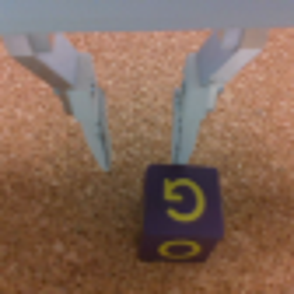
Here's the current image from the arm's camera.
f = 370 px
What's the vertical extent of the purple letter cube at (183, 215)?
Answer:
1.5 in
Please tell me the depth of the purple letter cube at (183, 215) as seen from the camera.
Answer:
6.4 in
